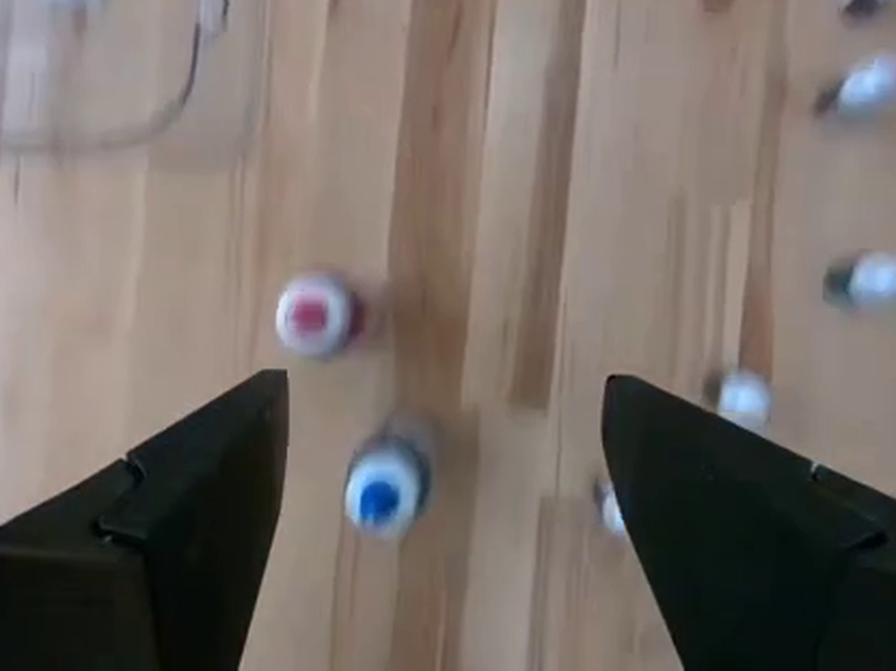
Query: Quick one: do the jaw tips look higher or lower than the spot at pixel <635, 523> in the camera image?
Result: Higher
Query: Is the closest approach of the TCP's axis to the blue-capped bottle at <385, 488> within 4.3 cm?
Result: No
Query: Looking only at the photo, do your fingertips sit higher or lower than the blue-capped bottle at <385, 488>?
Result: Higher
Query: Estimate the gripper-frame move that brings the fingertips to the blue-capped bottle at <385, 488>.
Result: 1.5 cm left, then 10.4 cm down, then 12.4 cm forward
